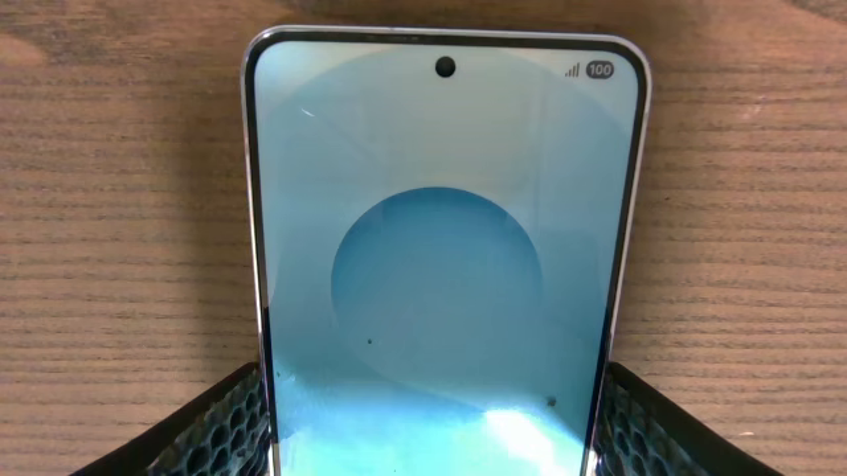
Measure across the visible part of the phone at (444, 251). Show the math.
Real size ≈ 7.0 cm
Endpoints: (254, 251), (625, 251)
Size in the image = 625 − 254 = 371 px
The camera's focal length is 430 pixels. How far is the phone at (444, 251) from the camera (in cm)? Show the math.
Distance = focal length × real size / size in the image = 430 × 7.0 / 371 = 8.1 cm
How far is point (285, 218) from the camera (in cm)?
7.8
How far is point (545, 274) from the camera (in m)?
0.081
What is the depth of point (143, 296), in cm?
9.0
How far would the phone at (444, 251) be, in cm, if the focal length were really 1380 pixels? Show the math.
Distance = focal length × real size / size in the image = 1380 × 7.0 / 371 = 26.0 cm
